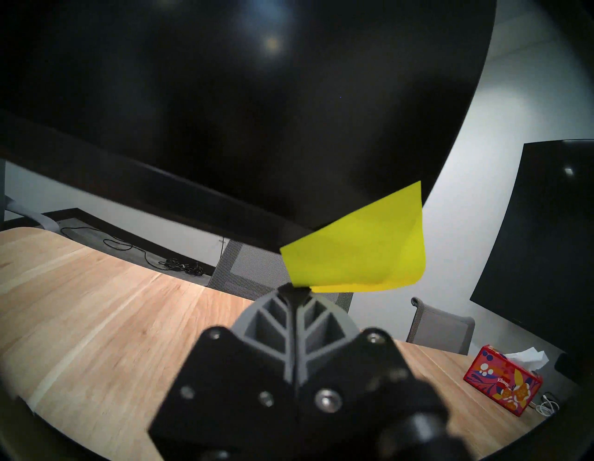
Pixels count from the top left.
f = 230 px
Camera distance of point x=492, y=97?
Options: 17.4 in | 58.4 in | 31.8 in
58.4 in
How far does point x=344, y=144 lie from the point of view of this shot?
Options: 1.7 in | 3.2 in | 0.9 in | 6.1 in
3.2 in
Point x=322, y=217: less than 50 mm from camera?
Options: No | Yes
No
